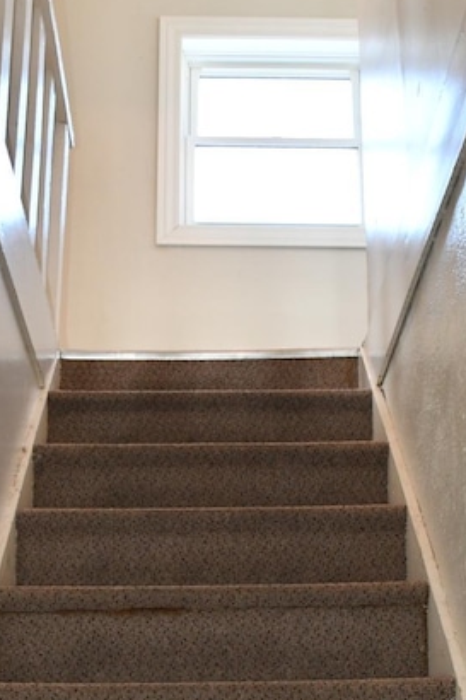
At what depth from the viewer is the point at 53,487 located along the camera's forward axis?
114 inches

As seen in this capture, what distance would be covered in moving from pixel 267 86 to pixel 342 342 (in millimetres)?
1267

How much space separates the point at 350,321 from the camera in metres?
4.87

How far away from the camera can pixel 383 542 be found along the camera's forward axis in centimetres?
256

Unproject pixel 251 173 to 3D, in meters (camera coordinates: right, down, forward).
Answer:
(0.08, -0.73, 5.23)

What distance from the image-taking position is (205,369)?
372 cm

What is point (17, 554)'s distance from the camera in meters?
2.58

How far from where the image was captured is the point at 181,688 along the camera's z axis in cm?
201

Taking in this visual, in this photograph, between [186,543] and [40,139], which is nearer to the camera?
[186,543]

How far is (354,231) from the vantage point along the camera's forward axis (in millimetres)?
4982

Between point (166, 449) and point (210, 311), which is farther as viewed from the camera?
point (210, 311)

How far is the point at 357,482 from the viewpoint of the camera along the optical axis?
286 centimetres

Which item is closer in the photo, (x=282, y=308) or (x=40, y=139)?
(x=40, y=139)

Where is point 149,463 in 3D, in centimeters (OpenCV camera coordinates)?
(-21, 28, 298)

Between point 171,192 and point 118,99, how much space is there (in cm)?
46

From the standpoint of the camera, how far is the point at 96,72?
5.21 meters

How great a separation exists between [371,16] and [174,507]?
1458 mm

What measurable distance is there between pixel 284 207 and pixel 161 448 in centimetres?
238

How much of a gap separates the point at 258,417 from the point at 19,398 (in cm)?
70

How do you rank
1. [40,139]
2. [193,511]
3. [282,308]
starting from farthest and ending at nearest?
[282,308] > [40,139] > [193,511]

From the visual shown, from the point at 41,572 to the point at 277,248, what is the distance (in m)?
2.60

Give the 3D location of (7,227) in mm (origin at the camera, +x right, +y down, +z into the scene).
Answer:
(-477, -254, 2614)

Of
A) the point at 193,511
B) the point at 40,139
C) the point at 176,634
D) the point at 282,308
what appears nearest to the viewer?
the point at 176,634
